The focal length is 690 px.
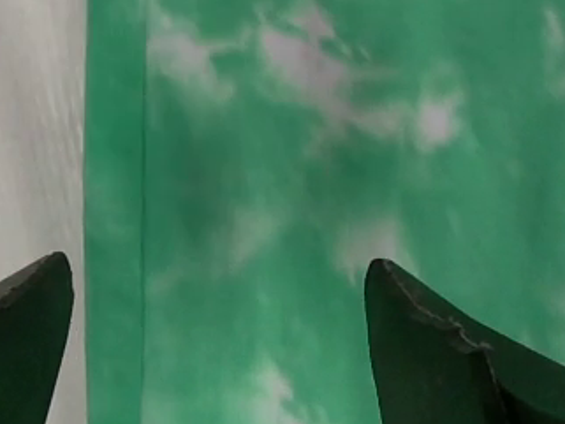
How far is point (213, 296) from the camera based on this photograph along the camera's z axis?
227 millimetres

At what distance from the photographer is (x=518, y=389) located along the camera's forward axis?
80mm

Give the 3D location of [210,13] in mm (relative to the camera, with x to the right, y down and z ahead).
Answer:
(-22, -61, 208)

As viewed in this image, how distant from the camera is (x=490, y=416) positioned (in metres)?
0.077

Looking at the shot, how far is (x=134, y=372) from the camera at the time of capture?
231 millimetres

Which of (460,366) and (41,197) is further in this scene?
(41,197)

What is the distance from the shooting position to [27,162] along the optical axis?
0.244 metres

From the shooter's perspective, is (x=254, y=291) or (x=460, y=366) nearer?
(x=460, y=366)

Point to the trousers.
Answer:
(386, 206)

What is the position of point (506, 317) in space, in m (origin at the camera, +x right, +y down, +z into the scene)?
(0.069, 0.032, 0.217)

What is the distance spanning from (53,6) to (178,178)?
75mm

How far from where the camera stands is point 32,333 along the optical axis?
0.121 meters

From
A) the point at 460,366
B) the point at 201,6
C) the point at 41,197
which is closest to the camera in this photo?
the point at 460,366

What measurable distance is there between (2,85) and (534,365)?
0.207 m

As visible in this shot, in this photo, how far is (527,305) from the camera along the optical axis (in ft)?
0.711

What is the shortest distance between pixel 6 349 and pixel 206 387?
130mm

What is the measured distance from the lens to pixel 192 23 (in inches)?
8.22

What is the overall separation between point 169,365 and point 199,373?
10 millimetres
